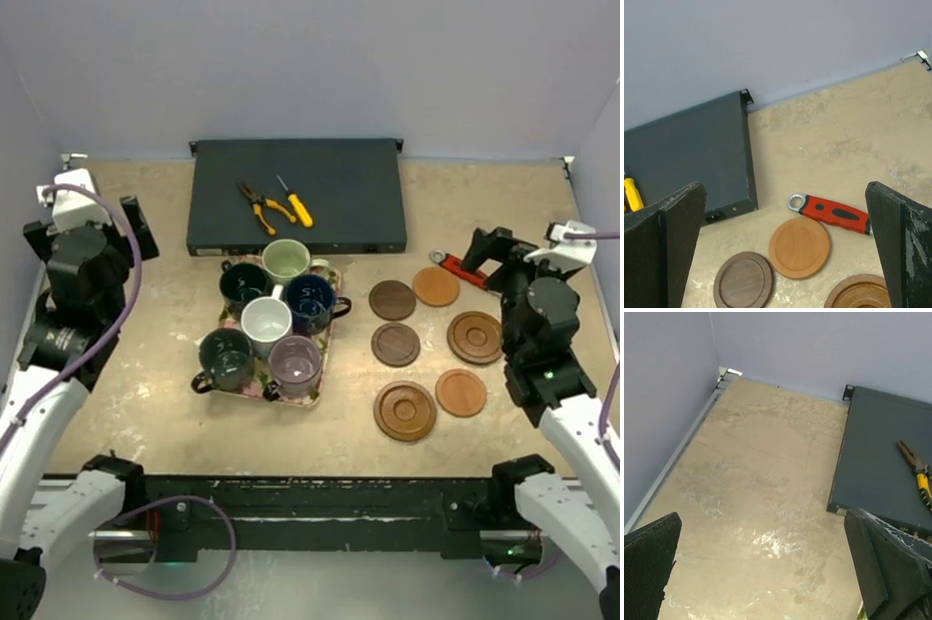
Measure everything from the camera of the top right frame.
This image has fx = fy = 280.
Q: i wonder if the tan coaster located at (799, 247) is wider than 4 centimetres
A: yes
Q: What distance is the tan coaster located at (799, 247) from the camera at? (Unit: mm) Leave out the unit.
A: 399
